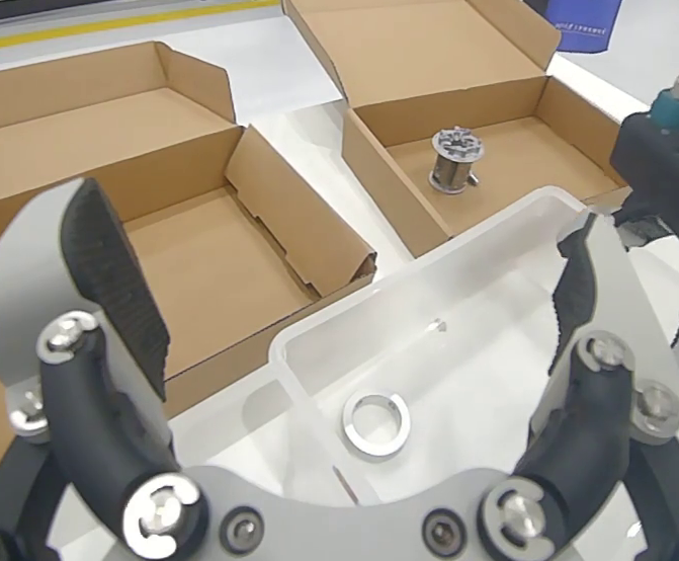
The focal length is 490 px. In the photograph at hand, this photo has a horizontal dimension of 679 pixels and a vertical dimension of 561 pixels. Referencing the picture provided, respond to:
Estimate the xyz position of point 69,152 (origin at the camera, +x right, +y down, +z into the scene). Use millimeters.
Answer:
(-289, -134, 490)

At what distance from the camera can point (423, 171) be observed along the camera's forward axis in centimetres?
56.2

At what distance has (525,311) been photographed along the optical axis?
1.516 ft

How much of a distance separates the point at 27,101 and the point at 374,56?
41.9 centimetres

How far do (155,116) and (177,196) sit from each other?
12.4 cm

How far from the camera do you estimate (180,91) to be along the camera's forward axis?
22.38 inches

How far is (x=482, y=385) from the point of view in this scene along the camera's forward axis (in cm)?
41.5

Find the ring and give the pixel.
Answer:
(375, 423)

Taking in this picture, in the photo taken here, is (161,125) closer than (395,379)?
No

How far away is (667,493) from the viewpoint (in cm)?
8.3

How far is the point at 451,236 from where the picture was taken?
16.50 inches

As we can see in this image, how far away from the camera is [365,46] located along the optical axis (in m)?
0.585

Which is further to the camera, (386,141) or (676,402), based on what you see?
(386,141)

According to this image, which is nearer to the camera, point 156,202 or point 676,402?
point 676,402

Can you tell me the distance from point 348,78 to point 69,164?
323 millimetres

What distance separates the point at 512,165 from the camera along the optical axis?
0.585m

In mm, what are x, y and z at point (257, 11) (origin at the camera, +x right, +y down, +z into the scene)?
(-362, -1183, 1974)

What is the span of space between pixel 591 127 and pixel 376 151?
307 millimetres
